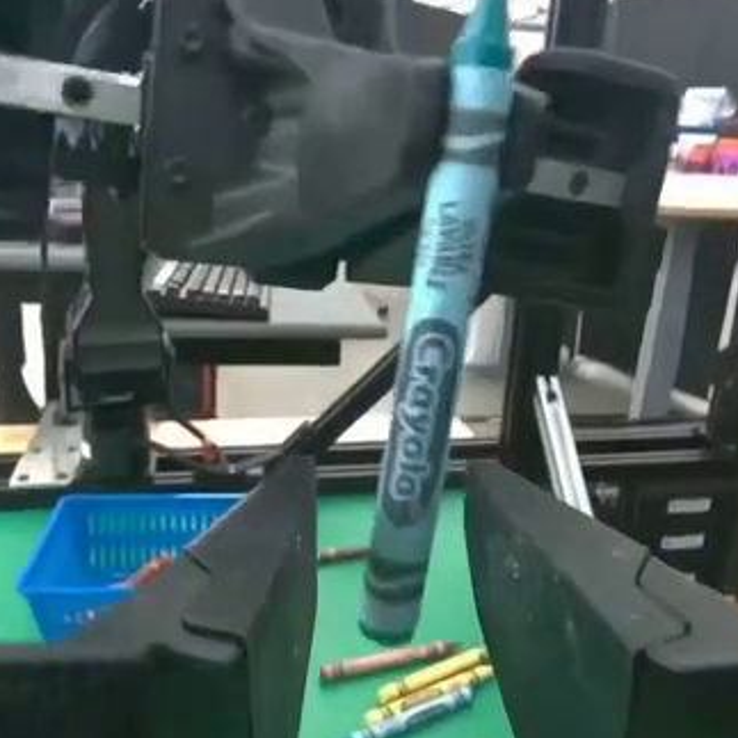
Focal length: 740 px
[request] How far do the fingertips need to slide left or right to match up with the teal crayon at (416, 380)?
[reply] right: 0.2 cm
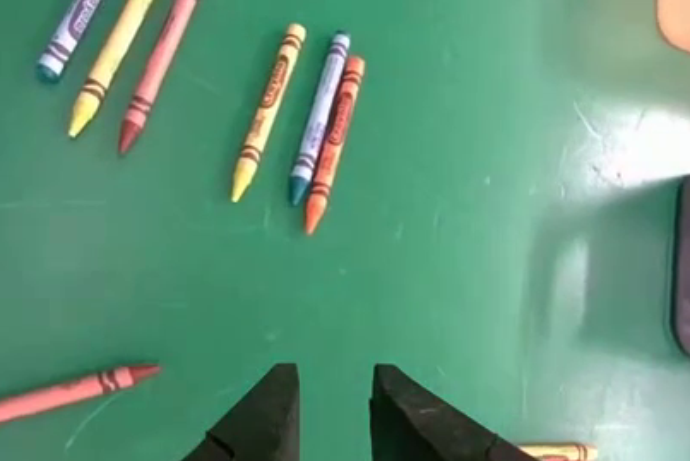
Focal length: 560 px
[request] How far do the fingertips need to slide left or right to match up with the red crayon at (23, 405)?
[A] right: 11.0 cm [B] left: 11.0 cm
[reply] [B]
